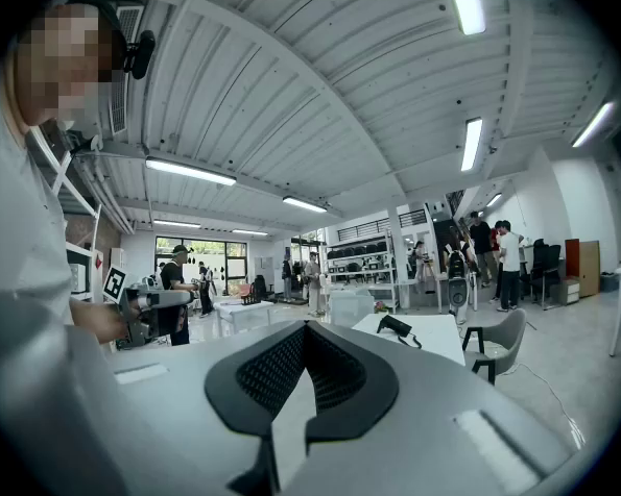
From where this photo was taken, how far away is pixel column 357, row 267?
approx. 419 centimetres

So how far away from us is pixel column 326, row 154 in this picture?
approx. 222 centimetres

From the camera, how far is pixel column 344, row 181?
approx. 307 centimetres

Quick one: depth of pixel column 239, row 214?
approx. 423 centimetres

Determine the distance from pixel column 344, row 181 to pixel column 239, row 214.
approx. 301 centimetres

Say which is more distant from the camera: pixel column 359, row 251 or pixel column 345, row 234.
pixel column 345, row 234

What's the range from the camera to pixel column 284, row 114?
approx. 144 centimetres

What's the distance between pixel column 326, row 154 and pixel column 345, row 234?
approx. 445 centimetres

